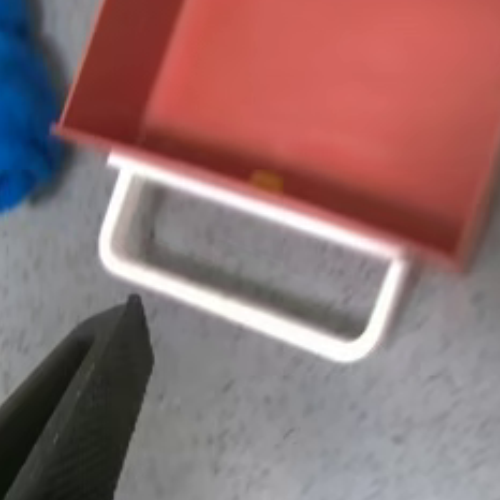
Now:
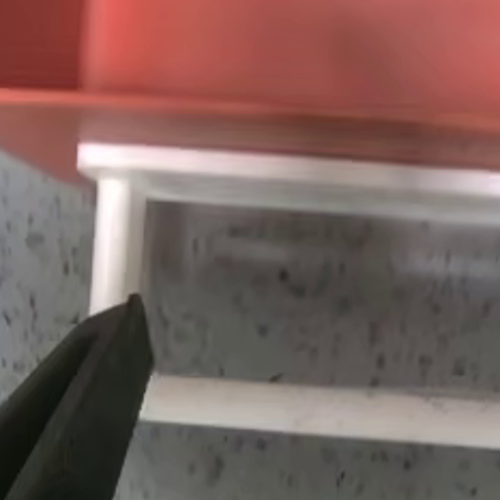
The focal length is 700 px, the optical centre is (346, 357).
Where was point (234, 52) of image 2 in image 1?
[215, 120]
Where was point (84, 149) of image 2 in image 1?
[111, 159]
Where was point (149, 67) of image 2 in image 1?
[176, 120]
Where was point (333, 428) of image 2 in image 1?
[180, 296]
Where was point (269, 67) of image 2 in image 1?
[228, 131]
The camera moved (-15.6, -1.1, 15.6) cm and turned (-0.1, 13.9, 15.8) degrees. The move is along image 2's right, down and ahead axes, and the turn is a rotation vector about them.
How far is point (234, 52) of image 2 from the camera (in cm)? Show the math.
Same point in image 1: (215, 120)
Lens distortion: small
Corrected for the turn = (215, 120) rotated by (0.1, -13.9, -15.8) degrees = (-39, 170)
Shift in x = -39 - 234 = -273 px
Pixels from centre = -39 - 346 = -385 px
Depth = (focal length · move right - pixels from centre · move ahead) / shift = (700 · (-15.6) - (-385) · 15.6) / (-273) = (-10920 - (-6006)) / (-273) = -4914 / (-273) = 18.0 cm
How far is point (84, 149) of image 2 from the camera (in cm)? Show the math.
Same point in image 1: (111, 159)
Lens distortion: small
Corrected for the turn = (111, 159) rotated by (0.1, -13.9, -15.8) degrees = (-152, 238)
Shift in x = -152 - 84 = -236 px
Pixels from centre = -152 - 346 = -498 px
Depth = (focal length · move right - pixels from centre · move ahead) / shift = (700 · (-15.6) - (-498) · 15.6) / (-236) = (-10920 - (-7768.8)) / (-236) = -3151.2 / (-236) = 13.4 cm
